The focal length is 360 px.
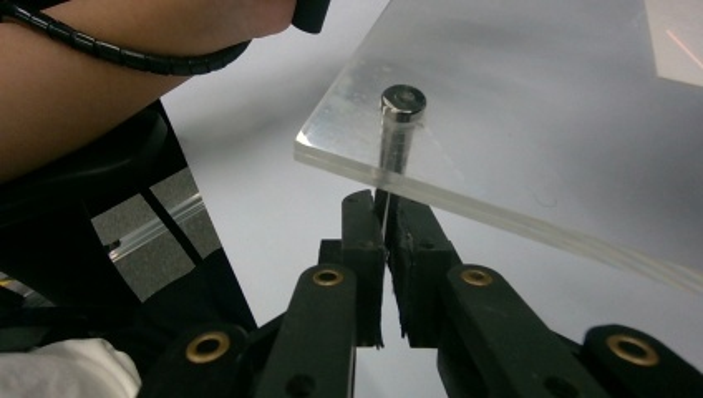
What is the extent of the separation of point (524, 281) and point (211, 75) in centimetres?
39.1

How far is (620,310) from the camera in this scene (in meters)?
0.14

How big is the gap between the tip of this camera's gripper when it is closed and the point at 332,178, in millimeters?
122

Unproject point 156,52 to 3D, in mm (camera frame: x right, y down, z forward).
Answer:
(-115, -87, 212)

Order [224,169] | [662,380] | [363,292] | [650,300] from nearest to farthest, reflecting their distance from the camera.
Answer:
[662,380] < [363,292] < [650,300] < [224,169]

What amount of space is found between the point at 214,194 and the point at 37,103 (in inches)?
4.24

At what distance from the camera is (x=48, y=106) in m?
0.19

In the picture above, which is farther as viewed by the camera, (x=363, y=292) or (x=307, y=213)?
(x=307, y=213)

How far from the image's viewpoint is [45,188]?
0.21 m

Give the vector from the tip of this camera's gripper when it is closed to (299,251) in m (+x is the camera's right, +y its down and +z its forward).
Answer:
(-0.037, 0.023, 0.087)

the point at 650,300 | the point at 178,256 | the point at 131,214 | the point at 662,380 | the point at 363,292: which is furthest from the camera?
the point at 131,214

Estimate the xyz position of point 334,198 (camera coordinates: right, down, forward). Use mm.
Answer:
(-10, 0, 219)

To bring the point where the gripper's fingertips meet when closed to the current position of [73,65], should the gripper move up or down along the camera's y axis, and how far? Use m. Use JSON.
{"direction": "up", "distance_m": 0.078}

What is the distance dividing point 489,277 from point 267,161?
0.718 ft

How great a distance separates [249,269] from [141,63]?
0.434 feet

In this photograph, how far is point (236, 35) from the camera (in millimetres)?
236

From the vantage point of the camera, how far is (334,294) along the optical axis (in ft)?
0.21

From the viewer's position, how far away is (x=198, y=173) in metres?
0.28

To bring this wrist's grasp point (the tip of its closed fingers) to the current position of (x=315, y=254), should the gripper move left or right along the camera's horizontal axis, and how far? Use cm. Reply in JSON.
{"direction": "left", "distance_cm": 2.8}

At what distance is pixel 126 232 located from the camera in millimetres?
1528

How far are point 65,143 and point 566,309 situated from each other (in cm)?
27.4

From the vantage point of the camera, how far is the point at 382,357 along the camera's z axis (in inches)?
5.83

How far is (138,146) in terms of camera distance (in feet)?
0.74

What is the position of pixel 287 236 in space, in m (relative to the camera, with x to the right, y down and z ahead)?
(-0.037, 0.022, 0.209)

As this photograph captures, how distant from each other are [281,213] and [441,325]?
0.541 feet

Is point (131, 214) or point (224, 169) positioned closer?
point (224, 169)

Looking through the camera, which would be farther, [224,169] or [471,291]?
[224,169]
